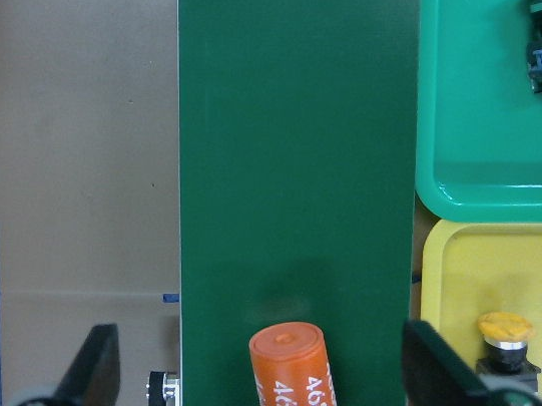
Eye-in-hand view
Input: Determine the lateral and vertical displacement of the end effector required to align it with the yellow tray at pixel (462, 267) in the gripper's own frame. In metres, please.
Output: To line the gripper up with the yellow tray at pixel (462, 267) in its own frame, it should move 0.176 m to the right and 0.041 m down.
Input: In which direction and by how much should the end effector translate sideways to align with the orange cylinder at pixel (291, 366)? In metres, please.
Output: 0.025 m to the right, roughly.
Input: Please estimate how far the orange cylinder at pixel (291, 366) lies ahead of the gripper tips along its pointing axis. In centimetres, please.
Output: The orange cylinder at pixel (291, 366) is 9.1 cm ahead.
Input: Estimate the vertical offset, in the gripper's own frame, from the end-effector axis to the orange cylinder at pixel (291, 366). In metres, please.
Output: The up/down move of the end effector in its own frame that lines it up with the orange cylinder at pixel (291, 366) is 0.061 m down.
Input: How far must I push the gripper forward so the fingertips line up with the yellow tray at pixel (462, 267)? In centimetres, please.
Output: 20.2 cm along the approach axis.
